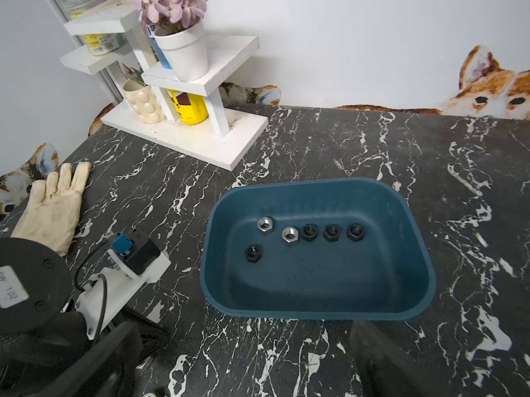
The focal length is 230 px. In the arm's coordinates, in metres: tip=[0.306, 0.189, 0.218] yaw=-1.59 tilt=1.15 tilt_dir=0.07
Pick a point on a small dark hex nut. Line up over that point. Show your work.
Small dark hex nut: at (333, 231)
Spot straight below the gripper: (282, 374)
Offset right in the picture ≈ 0.088 m
Offset up in the picture ≈ 0.159 m
Picture right, in the arm's axes = (cos(yaw), sin(yaw)) = (cos(-1.59), sin(-1.59)) = (-0.019, -1.000)
Picture up, in the arm's axes = (-sin(yaw), cos(yaw)) = (1.000, -0.019)
Move = offset right · picture right + offset up · picture up = 0.088 · (-0.019, -1.000) + 0.159 · (1.000, -0.019) = (0.157, -0.091) m
Goal = tip + move = (0.306, 0.189) + (0.157, -0.091) = (0.463, 0.098) m
Length of the move = √(0.157² + (-0.091)²) = 0.181 m
Lined up before the move (within 0.02 m)? 0.181 ≥ 0.02, so no
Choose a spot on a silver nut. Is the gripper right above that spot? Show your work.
Silver nut: at (290, 232)
Spot straight below the gripper: (282, 374)
Offset right in the picture ≈ 0.027 m
Offset up in the picture ≈ 0.162 m
Picture right, in the arm's axes = (cos(yaw), sin(yaw)) = (cos(-1.59), sin(-1.59)) = (-0.019, -1.000)
Picture up, in the arm's axes = (-sin(yaw), cos(yaw)) = (1.000, -0.019)
Move = offset right · picture right + offset up · picture up = 0.027 · (-0.019, -1.000) + 0.162 · (1.000, -0.019) = (0.161, -0.030) m
Goal = tip + move = (0.306, 0.189) + (0.161, -0.030) = (0.467, 0.159) m
Length of the move = √(0.161² + (-0.030)²) = 0.164 m
Lined up (within 0.02 m)? 0.164 ≥ 0.02, so no
